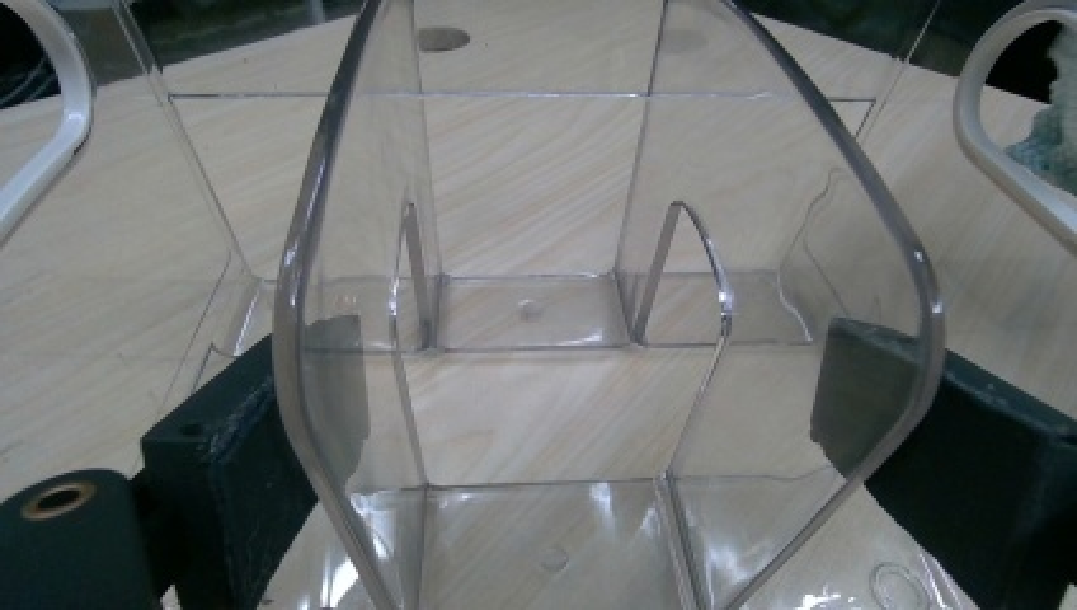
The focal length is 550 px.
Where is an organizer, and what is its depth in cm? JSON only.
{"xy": [600, 237], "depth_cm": 26.8}
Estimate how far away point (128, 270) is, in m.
0.243
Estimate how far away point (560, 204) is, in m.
0.285
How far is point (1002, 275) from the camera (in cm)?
25.9
